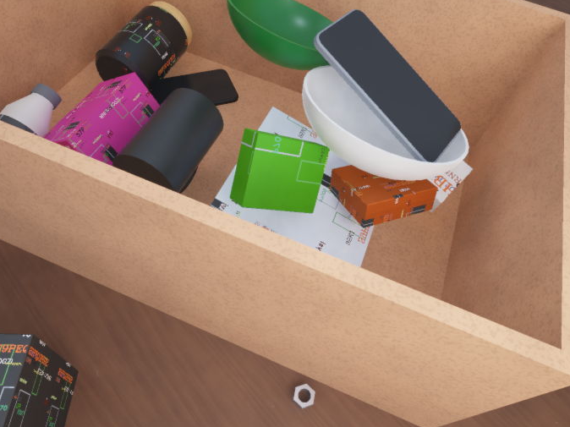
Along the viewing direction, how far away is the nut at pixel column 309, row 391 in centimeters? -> roughly 41.4 centimeters
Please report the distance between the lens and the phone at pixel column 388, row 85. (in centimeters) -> roughly 39.6 centimeters
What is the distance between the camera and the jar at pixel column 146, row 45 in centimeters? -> roughly 55.1 centimeters
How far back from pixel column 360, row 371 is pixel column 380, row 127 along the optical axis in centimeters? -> roughly 11.1 centimeters
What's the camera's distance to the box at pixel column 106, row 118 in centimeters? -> roughly 47.4 centimeters
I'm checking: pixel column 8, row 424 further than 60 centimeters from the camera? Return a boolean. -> false
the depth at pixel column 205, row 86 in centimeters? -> roughly 62.7 centimeters
